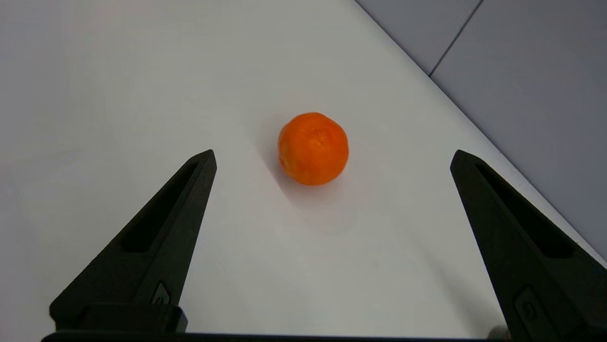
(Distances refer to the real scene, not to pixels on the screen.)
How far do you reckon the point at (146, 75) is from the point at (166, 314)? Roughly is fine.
417 mm
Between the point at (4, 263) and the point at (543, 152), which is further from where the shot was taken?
the point at (543, 152)
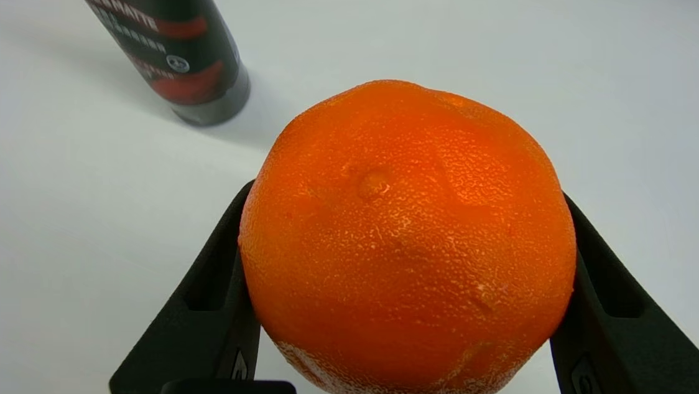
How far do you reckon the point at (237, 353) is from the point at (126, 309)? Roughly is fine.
161 mm
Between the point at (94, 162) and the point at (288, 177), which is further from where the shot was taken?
the point at (94, 162)
